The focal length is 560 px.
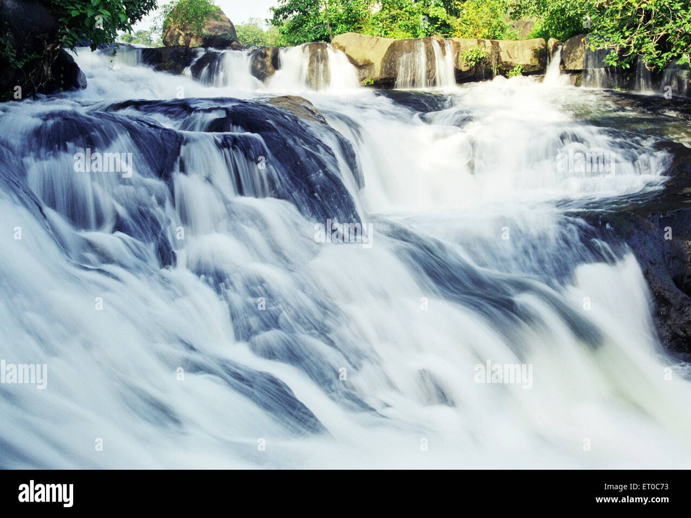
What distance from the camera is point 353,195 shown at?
6.68 metres

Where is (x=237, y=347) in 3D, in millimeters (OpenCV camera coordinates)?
(-813, 668, 4251)

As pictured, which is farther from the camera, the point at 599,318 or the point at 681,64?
the point at 681,64

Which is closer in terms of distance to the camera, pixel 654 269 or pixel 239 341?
pixel 239 341

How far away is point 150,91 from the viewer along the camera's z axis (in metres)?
11.6

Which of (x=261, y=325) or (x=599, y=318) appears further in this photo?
(x=599, y=318)

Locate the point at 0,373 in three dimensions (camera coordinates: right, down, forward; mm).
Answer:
(-1969, 654, 3214)

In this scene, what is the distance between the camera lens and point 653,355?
5217 mm

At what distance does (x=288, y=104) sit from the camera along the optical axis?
305 inches

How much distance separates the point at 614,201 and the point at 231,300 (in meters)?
5.14

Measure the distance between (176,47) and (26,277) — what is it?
41.2ft

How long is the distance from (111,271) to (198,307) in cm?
79

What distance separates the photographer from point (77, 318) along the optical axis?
3.82 meters

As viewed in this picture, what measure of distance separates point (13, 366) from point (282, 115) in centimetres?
454

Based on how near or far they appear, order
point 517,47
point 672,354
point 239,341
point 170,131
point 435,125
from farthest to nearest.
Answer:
point 517,47 → point 435,125 → point 170,131 → point 672,354 → point 239,341

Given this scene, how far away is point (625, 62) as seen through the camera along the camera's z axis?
11.7 m

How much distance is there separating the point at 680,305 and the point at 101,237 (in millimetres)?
5432

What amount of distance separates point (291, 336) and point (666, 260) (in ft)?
13.0

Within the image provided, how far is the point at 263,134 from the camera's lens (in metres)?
6.45

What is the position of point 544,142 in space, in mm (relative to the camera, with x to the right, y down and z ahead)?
(3249, -1899, 9238)

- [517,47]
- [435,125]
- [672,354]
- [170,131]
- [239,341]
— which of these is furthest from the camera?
[517,47]

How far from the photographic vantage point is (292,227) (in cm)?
567

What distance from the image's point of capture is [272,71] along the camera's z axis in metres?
15.0
